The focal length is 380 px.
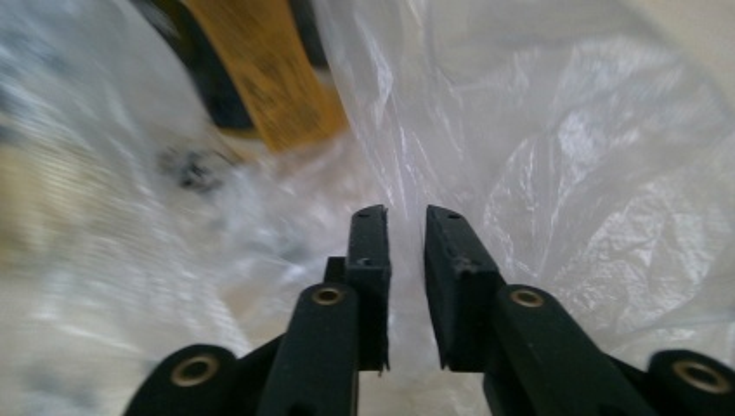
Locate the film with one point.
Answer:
[588, 174]

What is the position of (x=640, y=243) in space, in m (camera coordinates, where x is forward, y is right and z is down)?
(0.142, 0.104, 0.014)

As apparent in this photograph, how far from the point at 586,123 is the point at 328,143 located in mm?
111

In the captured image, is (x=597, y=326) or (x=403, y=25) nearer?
(x=597, y=326)

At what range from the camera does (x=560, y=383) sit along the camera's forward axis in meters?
0.048

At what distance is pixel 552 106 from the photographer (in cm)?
16.2

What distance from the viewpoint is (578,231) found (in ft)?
0.449

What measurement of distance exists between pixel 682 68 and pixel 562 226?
0.107 m

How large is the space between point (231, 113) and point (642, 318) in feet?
0.498

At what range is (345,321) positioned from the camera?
6.2cm

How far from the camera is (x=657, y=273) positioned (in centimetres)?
13.7

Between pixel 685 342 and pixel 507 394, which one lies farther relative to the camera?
pixel 685 342

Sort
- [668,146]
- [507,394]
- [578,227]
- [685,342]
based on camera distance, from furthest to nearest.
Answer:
1. [668,146]
2. [578,227]
3. [685,342]
4. [507,394]

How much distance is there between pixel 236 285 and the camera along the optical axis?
0.149 m

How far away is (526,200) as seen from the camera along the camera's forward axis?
0.138 m

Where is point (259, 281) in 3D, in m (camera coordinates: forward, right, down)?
(0.149, -0.043, 0.029)

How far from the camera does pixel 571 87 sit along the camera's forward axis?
16.5cm

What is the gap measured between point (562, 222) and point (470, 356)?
8.5 centimetres
